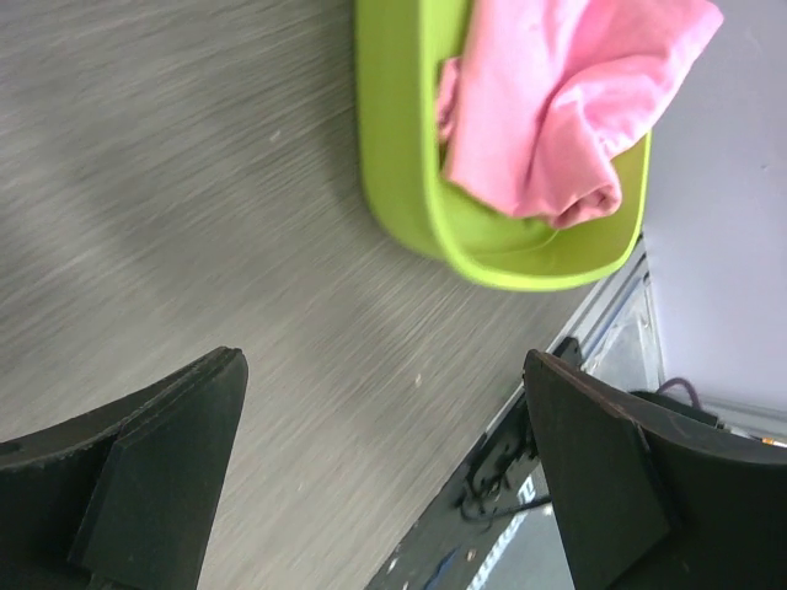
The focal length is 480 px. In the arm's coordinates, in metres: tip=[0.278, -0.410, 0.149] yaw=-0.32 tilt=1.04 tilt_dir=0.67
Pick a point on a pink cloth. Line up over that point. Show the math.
Pink cloth: at (558, 85)
Going straight down, the gripper lands at: (209, 320)
Offset right in the picture ≈ 0.274 m
Offset up in the picture ≈ 0.174 m
Picture right, in the arm's axes = (cos(yaw), sin(yaw)) = (cos(-0.32), sin(-0.32)) = (0.949, -0.315)
Picture up, in the arm's axes = (-sin(yaw), cos(yaw)) = (0.315, 0.949)
Move = offset right · picture right + offset up · picture up = 0.274 · (0.949, -0.315) + 0.174 · (0.315, 0.949) = (0.315, 0.079) m
Target = tip + move = (0.278, -0.410) + (0.315, 0.079) = (0.593, -0.331) m
Length of the move = √(0.315² + 0.079²) = 0.325 m
Lined up already (within 0.02 m)? 0.325 ≥ 0.02, so no
